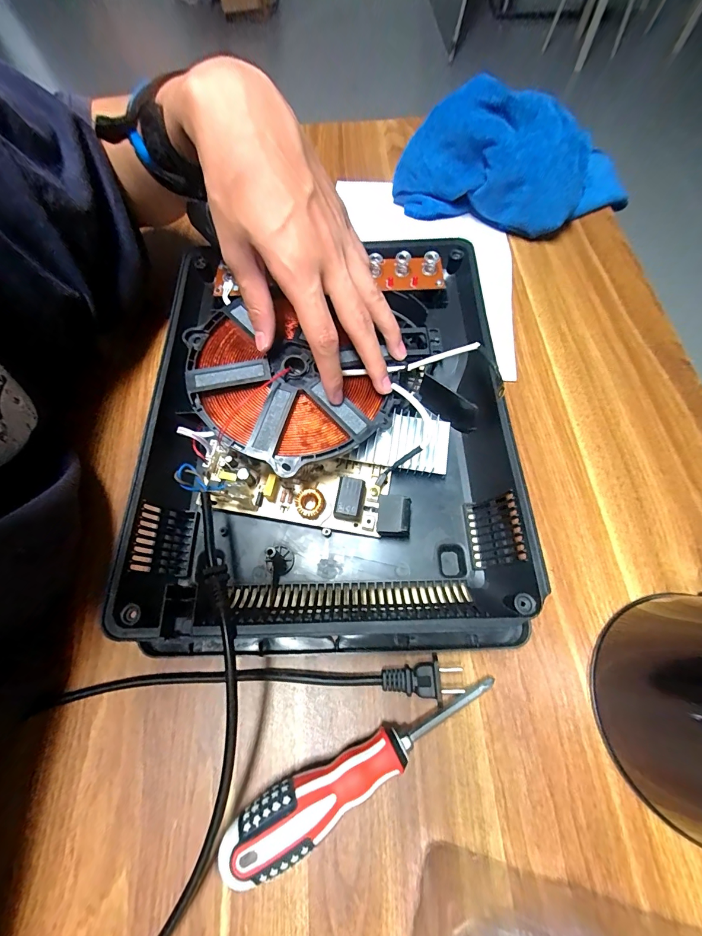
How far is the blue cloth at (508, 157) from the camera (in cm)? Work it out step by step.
Edge pixels: (397, 162), (627, 204)
Actual size across the view ≈ 25.5 cm
Size in pixels = √((627 − 397)² + (204 − 162)²) = 234 px
Focal length ≈ 370 px
Depth = focal length × actual size ÷ size in pixels = 370 × 25.5 ÷ 234 = 40.3 cm
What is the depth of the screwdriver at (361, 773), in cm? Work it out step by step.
Edge pixels: (237, 891), (484, 677)
Actual size across the view ≈ 20.0 cm
Size in pixels = √((484 − 237)² + (891 − 677)²) = 327 px
Depth = focal length × actual size ÷ size in pixels = 370 × 20.0 ÷ 327 = 22.6 cm
